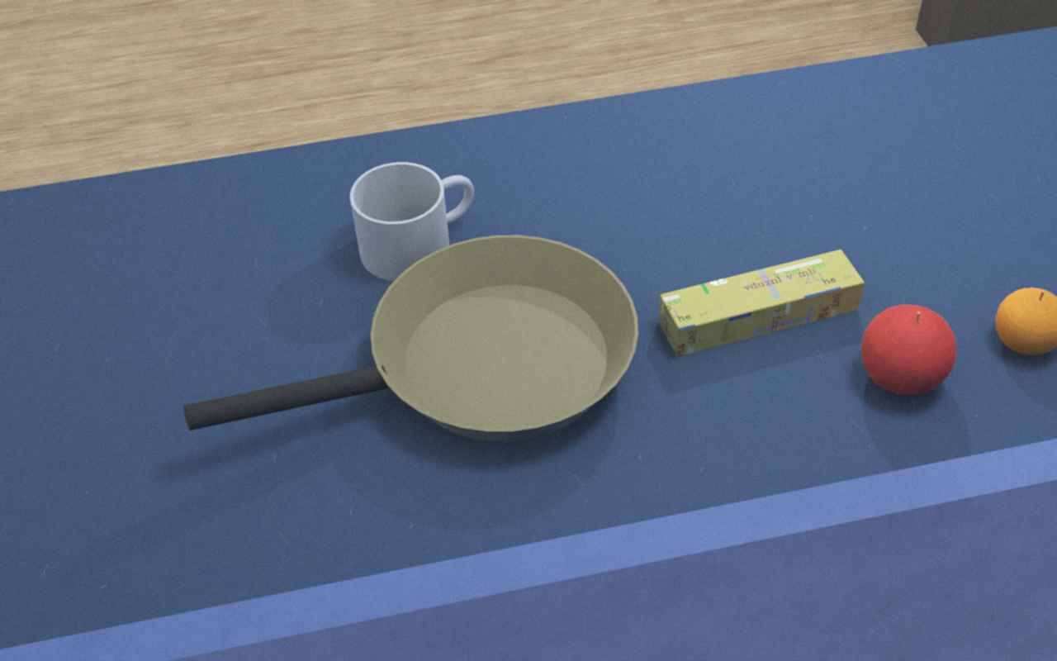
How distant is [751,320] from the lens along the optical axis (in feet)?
3.77

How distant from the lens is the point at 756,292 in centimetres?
115.7

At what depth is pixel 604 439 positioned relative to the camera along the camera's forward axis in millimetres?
1093

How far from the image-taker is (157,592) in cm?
100.3

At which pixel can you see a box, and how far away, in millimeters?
(760, 302), 1148 millimeters

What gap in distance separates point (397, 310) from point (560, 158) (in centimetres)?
29.6

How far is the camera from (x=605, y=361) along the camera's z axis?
1.15 metres

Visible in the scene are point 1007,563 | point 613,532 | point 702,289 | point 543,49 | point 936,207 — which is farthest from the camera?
point 543,49

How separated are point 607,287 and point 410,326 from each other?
188 mm

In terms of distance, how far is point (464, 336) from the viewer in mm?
1176

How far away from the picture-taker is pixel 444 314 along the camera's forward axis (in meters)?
1.20

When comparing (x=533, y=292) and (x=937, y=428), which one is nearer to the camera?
(x=937, y=428)

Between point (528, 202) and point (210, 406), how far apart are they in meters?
0.42

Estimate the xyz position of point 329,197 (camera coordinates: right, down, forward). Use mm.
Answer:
(-209, -140, 1322)

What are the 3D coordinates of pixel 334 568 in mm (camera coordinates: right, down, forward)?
(-156, 192, 1012)

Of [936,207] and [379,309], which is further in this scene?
[936,207]

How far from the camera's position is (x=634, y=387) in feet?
3.72

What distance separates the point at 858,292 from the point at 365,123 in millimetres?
1530
